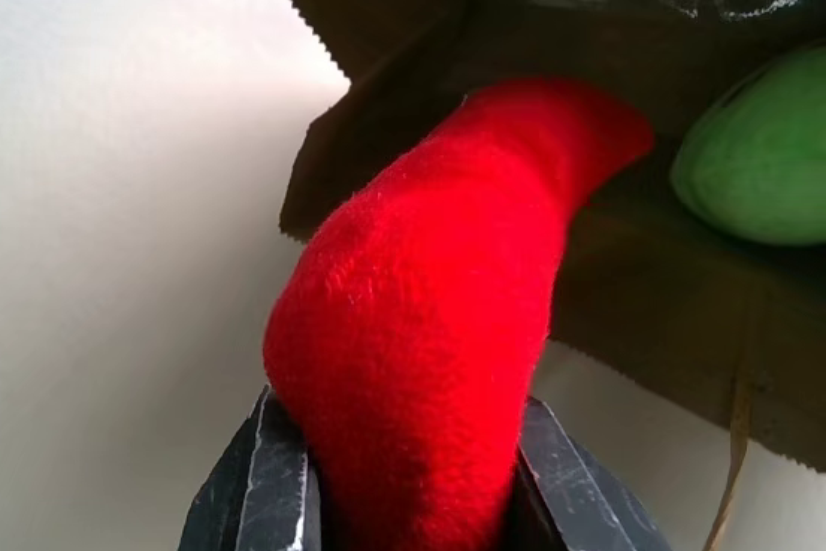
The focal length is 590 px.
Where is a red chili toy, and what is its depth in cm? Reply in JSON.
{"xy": [436, 338], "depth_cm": 6.0}
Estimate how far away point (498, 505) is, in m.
0.062
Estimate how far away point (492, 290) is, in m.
0.064
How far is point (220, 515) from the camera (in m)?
0.060
